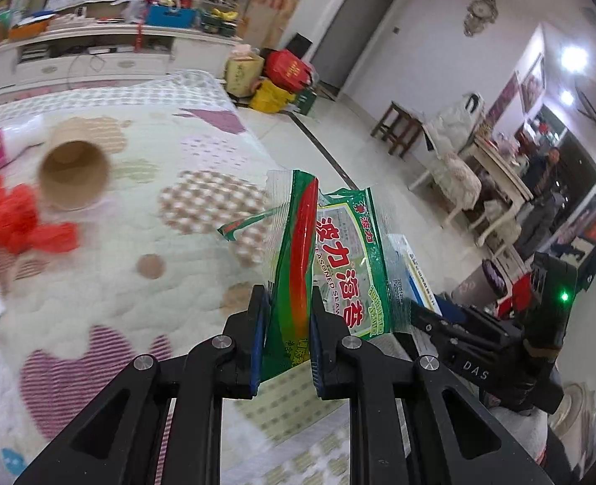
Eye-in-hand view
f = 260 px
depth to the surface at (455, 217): 228.8 centimetres.
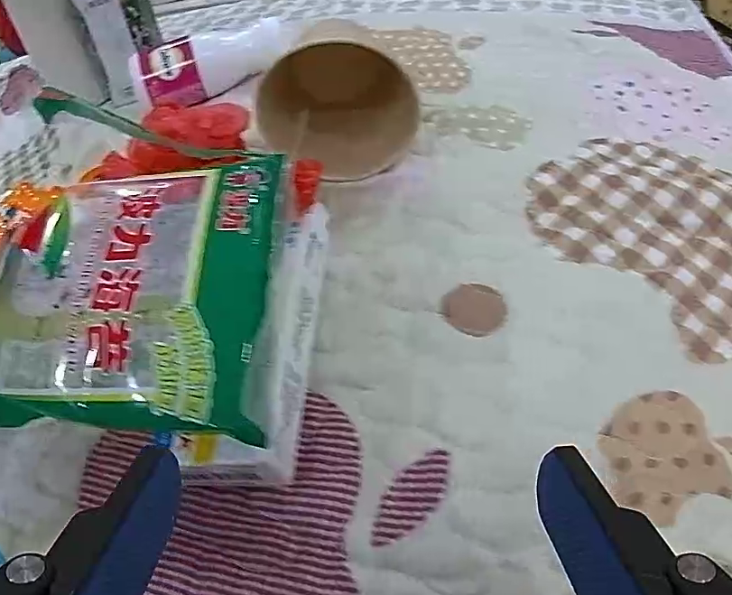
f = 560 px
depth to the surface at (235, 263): 17.5 centimetres.
